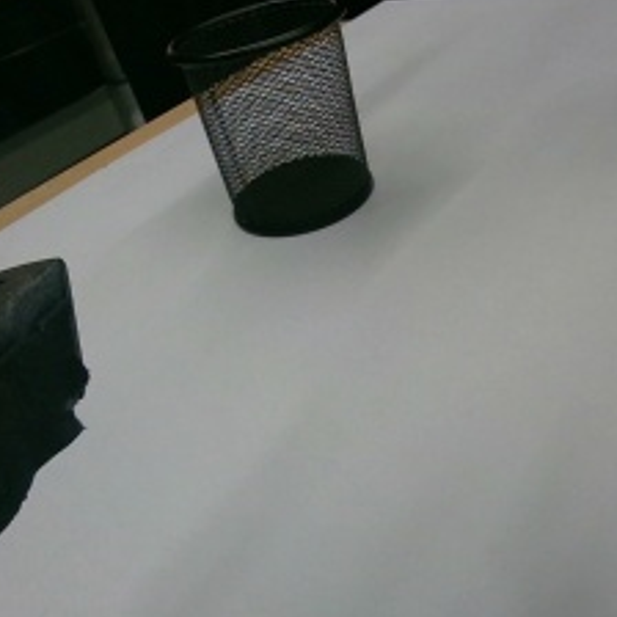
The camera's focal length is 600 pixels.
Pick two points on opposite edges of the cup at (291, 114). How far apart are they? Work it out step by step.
True size ≈ 7.6 cm
Edges: (209, 142), (350, 95)
Size in the image = √((350 − 209)² + (142 − 95)²) = 149 px
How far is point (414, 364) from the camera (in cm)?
22.9
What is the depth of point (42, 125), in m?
1.708
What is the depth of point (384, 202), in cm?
33.0
